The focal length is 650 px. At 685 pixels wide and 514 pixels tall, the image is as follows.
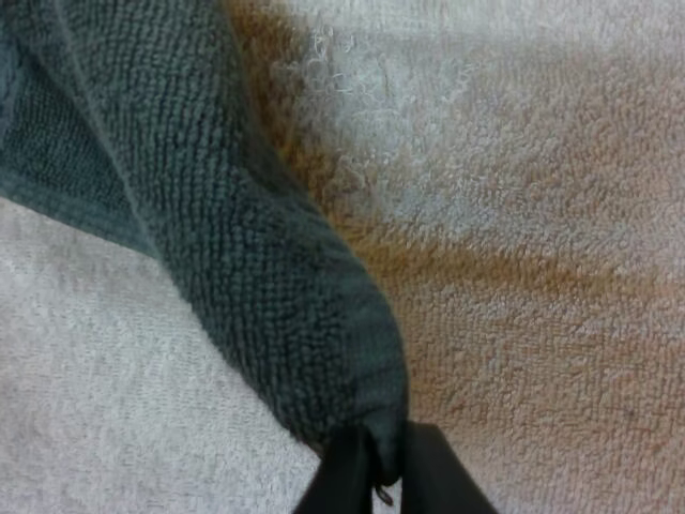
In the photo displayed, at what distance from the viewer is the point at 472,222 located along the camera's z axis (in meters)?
0.205

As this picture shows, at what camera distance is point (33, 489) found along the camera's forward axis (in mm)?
225

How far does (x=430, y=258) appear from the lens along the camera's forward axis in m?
0.207

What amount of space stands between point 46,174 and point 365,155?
9.2cm

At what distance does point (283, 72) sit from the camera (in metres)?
0.202

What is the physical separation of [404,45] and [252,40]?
46 mm

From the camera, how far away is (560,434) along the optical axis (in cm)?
21.2

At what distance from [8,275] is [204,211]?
11.1 cm

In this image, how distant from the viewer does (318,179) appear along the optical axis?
205 millimetres

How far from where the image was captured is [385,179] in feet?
0.671

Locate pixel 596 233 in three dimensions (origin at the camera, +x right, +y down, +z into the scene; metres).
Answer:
(0.076, -0.010, 0.203)

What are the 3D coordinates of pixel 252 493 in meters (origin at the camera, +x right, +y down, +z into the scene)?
(-0.034, 0.077, 0.224)

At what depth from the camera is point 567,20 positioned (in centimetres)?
19.6

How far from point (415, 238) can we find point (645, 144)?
0.245 feet

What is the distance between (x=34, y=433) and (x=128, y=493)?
38mm

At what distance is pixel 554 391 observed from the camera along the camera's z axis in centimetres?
21.1

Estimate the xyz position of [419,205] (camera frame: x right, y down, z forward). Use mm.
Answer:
(22, -20, 205)

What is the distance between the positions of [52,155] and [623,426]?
19.1 cm
